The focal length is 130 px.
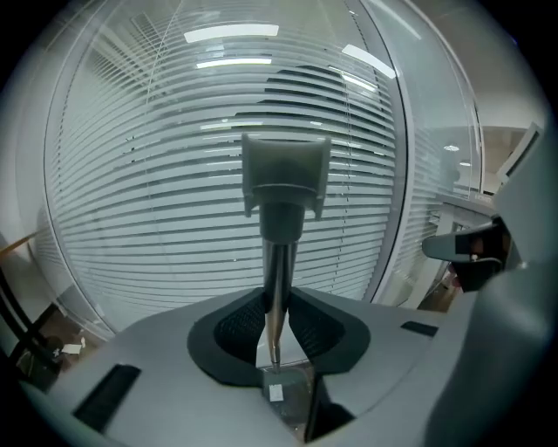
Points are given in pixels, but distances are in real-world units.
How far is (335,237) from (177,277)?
355mm

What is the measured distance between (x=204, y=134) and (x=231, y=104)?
0.223ft

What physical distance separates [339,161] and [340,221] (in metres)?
0.118

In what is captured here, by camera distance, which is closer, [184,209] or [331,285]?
[184,209]

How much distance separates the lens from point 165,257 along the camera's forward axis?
0.727 feet

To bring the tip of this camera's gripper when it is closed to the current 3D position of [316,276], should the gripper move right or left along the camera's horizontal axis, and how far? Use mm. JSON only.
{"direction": "right", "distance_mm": 82}

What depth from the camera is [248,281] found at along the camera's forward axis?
264mm

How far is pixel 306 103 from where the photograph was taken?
18.1cm

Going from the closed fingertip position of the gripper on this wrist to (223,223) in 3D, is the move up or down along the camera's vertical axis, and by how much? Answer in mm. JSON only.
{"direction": "up", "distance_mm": 53}

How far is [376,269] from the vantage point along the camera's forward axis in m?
0.319

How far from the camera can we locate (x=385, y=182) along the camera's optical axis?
0.820ft

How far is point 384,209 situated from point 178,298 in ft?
1.797

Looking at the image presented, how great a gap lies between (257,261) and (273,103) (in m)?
0.289

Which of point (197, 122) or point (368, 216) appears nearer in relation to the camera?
point (197, 122)

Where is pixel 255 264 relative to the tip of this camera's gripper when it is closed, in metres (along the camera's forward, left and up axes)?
(0.146, 0.053, -0.030)

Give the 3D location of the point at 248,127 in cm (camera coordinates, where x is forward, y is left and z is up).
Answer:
(18.3, 4.8, 15.4)

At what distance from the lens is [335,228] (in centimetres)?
26.0

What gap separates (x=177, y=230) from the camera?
0.211 meters

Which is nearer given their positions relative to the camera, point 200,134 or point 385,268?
point 200,134

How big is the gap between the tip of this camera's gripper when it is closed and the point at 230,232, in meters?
0.155

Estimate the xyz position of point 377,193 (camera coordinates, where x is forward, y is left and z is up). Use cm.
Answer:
(25.4, -22.8, 6.9)

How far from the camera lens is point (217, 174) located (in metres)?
0.196

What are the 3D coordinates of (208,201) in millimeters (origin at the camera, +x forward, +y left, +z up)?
(207, 116, 38)

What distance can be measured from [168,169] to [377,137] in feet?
1.364

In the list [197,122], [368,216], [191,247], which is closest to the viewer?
[197,122]

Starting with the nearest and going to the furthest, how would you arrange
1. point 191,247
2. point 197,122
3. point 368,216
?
point 197,122 → point 191,247 → point 368,216

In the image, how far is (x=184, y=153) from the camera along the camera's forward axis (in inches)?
6.95
